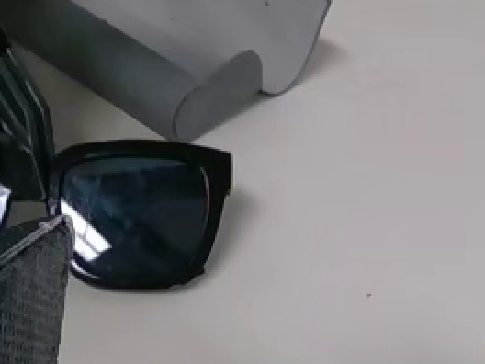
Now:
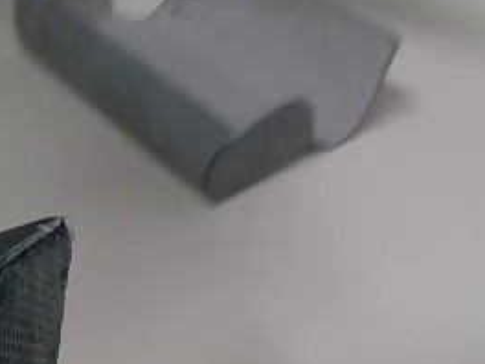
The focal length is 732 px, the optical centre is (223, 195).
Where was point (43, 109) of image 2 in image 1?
hidden
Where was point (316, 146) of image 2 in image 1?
[265, 94]
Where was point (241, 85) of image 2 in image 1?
[192, 45]
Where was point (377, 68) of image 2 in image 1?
[313, 26]
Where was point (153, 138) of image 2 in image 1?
[122, 93]
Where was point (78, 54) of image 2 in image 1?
[45, 21]
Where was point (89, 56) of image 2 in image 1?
[56, 22]
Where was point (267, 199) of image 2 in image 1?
[226, 141]
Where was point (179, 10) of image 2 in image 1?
out of view
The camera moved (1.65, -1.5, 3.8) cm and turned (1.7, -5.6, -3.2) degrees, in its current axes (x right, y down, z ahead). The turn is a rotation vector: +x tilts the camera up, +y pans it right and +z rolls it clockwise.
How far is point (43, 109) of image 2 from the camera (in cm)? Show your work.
Same point in image 1: hidden, so can't triangulate
Depth ≈ 32.4 cm
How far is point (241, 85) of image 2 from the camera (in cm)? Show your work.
Same point in image 1: (192, 45)
Lens distortion: small
Without the rotation = (192, 45) rotated by (-1.7, 5.6, 3.2) degrees = (271, 68)
Shift in x = 271 − 241 = 30 px
Pixels from centre = 271 − 223 = 48 px
Depth = (focal length × move right − pixels from centre × move ahead) / shift = (732 × 1.65 − 48 × 3.8) / 30 = (1207.8 − 182.4) / 30 = 1025.4 / 30 = 34.2 cm
